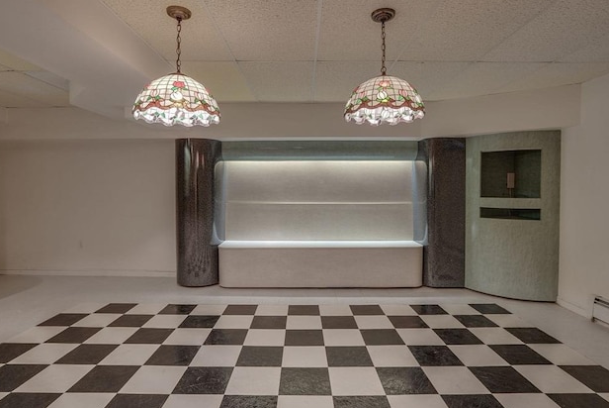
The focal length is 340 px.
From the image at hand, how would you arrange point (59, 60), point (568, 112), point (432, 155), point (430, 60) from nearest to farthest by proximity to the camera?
point (59, 60)
point (430, 60)
point (568, 112)
point (432, 155)

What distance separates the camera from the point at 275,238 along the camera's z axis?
5.82 meters

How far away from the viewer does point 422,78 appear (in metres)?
4.09

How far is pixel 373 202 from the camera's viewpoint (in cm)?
580

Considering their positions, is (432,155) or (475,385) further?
(432,155)

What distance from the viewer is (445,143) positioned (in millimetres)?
5191

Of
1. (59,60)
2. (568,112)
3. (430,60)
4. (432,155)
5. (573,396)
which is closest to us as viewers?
(573,396)

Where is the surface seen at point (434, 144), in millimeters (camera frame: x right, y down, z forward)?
(1975, -910, 5197)

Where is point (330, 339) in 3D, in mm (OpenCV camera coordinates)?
(261, 1347, 3407)

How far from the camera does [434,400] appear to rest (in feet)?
7.91

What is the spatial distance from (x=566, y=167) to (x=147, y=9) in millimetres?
5040

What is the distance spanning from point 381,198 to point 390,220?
400 mm

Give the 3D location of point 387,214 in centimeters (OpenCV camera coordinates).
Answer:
(140, 18, 581)

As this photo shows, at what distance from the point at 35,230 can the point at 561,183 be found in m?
8.40

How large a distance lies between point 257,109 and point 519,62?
3.39 metres

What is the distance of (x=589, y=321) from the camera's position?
399cm

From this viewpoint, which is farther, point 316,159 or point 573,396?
point 316,159

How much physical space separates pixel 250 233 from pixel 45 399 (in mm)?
3650

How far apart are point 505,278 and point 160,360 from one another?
446 cm

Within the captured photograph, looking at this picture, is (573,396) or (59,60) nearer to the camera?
(573,396)

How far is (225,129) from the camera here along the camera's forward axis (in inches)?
206

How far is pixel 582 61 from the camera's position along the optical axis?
3.55m

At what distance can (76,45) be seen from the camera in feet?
8.59
